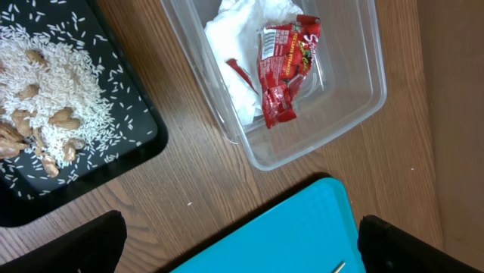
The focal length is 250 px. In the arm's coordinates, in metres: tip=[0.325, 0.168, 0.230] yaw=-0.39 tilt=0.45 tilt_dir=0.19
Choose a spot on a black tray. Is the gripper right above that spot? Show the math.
Black tray: at (49, 194)
Where the gripper would land: (172, 126)
Gap right in the picture ≈ -0.139 m
Gap up in the picture ≈ -0.071 m
Picture right, in the arm's axes = (cos(yaw), sin(yaw)) = (cos(-0.39), sin(-0.39)) = (0.925, -0.380)
Picture up, in the arm's axes = (-sin(yaw), cos(yaw)) = (0.380, 0.925)
Move = gap right * picture right + gap up * picture up = -0.139 * (0.925, -0.380) + (-0.071) * (0.380, 0.925) = (-0.156, -0.013) m
Goal = tip + move = (0.325, 0.168) + (-0.156, -0.013) = (0.169, 0.155) m
Length of the move = sqrt((-0.156)^2 + (-0.013)^2) = 0.157 m
Lined up (within 0.02 m)? 0.157 >= 0.02, so no
